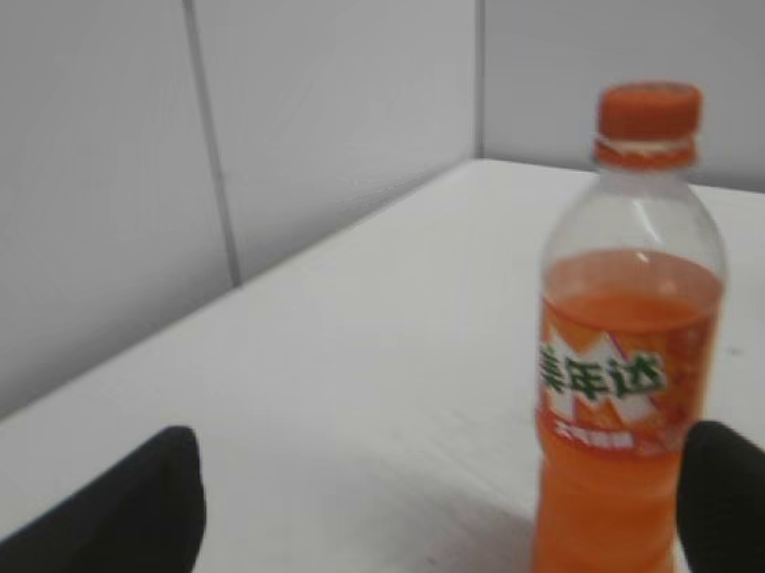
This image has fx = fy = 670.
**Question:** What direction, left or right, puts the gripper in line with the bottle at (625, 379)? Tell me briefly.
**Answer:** The bottle at (625, 379) lies to the gripper's right.

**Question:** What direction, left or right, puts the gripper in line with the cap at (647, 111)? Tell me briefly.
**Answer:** The cap at (647, 111) lies to the gripper's right.

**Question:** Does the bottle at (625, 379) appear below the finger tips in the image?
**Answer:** No.

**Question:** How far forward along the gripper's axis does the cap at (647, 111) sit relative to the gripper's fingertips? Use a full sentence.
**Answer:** The approach depth from the fingertips to the cap at (647, 111) is about 4.0 in.

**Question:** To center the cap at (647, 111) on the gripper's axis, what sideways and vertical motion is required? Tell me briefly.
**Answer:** Move the gripper 2.4 in right and 1.9 in up.

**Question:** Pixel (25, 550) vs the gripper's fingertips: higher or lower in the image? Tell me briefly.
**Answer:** In the image, pixel (25, 550) appears lower than the gripper's fingertips.

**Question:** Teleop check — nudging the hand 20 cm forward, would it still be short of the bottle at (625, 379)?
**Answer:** No.

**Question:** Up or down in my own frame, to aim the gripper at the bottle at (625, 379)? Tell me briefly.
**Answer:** The gripper should go down.

